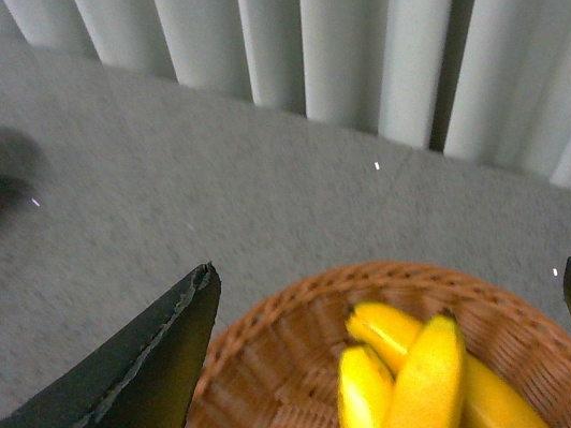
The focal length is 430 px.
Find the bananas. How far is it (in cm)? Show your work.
Position in the image: (424, 380)
Edge pixels: (402, 368), (465, 384)
Apparent span = √((465 - 402)² + (384 - 368)²) = 65 px
Actual span ≈ 3.3 cm
Distance = focal length · actual span / apparent span = 430 · 3.3 / 65 = 21.8 cm
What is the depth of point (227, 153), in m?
0.47
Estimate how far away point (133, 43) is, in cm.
59.2
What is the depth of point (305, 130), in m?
0.51
